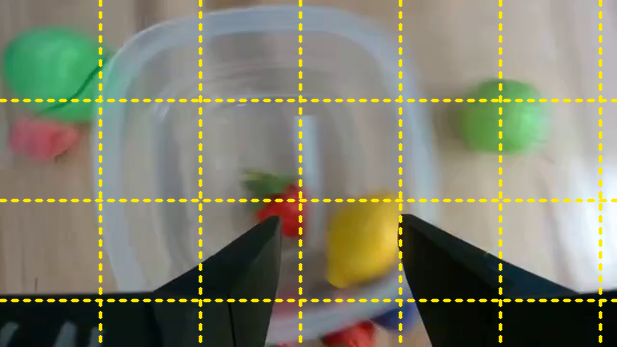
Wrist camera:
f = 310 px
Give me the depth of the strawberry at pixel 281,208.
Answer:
194 mm.
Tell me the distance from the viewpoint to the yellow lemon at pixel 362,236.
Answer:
169 mm.
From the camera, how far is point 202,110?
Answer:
206 mm.
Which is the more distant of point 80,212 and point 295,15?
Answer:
Point 295,15.
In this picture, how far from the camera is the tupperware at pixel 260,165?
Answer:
208 mm.
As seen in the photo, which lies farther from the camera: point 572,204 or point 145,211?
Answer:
Point 572,204.
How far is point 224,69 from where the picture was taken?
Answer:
210 mm.
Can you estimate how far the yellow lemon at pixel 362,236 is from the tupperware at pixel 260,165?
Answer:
83 mm.
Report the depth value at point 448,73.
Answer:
234 mm.
